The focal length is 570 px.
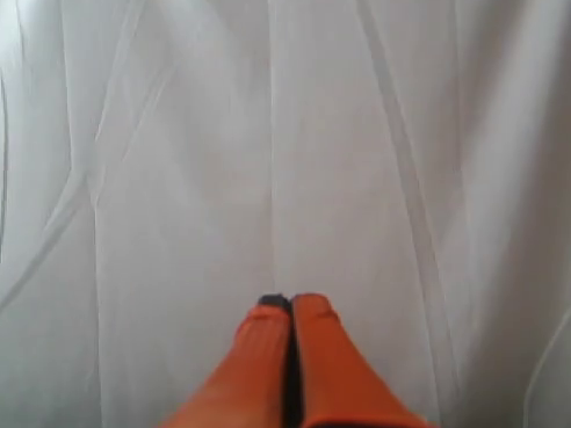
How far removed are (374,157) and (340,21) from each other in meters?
0.155

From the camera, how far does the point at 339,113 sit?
64.0 cm

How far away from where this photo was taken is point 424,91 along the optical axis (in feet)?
2.036

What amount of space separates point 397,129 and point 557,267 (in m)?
0.227

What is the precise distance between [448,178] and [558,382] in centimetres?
25.2

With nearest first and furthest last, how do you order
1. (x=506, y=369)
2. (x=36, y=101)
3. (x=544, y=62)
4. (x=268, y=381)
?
1. (x=268, y=381)
2. (x=544, y=62)
3. (x=506, y=369)
4. (x=36, y=101)

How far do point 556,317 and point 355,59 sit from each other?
14.01 inches

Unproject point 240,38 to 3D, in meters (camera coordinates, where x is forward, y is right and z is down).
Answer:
(0.649, -0.051, -0.201)

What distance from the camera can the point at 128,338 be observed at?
2.384 ft

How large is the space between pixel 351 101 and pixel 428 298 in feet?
0.785

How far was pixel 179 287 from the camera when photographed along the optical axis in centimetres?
70.4

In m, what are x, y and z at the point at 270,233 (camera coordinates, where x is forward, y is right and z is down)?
(0.674, -0.017, 0.023)

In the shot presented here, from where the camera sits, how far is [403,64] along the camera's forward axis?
620 millimetres

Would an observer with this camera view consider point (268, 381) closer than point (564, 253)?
Yes

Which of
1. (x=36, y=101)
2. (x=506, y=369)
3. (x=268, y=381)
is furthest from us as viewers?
(x=36, y=101)

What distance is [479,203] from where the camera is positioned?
627 mm

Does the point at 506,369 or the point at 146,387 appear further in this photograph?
the point at 146,387

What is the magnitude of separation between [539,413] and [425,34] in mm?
436

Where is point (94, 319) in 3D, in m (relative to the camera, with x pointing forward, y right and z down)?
(0.733, -0.239, 0.132)

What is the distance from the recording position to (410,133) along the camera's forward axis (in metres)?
0.630

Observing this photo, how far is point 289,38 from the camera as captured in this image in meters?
0.638

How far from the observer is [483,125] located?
61.6 centimetres
